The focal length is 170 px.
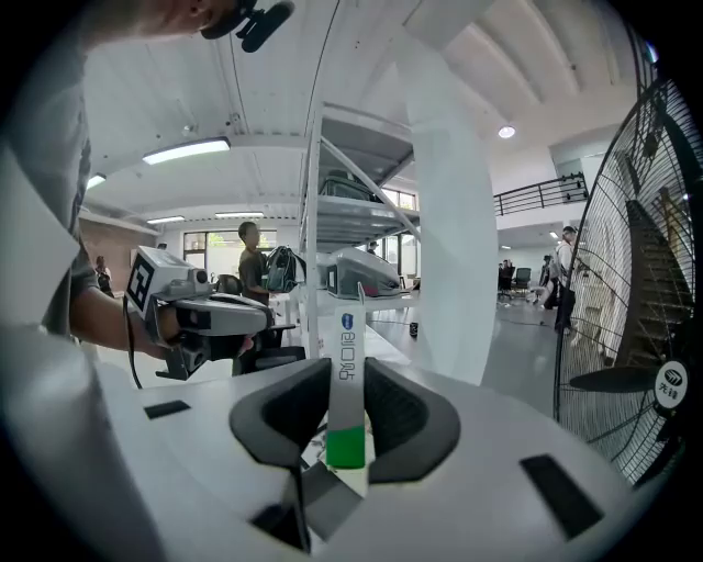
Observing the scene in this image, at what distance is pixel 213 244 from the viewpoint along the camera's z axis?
418.8 cm

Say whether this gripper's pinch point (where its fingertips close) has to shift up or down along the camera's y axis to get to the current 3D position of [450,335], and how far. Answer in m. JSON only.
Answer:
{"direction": "down", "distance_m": 0.153}

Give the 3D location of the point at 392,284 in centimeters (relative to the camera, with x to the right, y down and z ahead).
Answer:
(20.6, 3.6, 84.3)

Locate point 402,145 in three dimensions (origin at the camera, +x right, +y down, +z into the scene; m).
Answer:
(0.279, -0.745, 0.764)

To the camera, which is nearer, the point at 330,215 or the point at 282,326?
the point at 330,215

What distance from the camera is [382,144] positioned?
771 mm

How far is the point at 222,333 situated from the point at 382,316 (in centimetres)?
320.5

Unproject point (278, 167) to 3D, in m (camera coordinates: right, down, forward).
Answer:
(-1.254, -1.867, 2.354)

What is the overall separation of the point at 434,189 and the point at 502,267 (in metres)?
5.538

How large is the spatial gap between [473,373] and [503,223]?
5.869 meters

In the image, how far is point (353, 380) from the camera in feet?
0.316

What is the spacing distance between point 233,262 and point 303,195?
171.06 inches

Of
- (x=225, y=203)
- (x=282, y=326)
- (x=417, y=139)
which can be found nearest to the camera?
(x=417, y=139)

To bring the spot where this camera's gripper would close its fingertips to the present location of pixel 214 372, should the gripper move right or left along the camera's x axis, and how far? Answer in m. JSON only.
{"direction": "left", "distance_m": 1.691}

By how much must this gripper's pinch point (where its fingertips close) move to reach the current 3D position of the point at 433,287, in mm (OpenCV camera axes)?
(319, -17, 498)

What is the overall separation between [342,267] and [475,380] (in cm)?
80.0

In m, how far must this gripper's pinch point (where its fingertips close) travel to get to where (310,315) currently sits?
0.486

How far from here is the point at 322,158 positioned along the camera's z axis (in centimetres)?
88.8

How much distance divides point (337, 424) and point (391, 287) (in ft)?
2.573

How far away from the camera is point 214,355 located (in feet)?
0.544

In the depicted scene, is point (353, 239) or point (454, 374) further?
point (353, 239)

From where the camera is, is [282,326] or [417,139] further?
[282,326]

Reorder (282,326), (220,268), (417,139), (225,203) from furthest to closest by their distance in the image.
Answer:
(220,268)
(225,203)
(282,326)
(417,139)

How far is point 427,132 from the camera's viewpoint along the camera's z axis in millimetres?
537

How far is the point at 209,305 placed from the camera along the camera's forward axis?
0.136 metres

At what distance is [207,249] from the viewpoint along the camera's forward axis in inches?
161.65

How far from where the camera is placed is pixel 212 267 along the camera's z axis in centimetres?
416.3
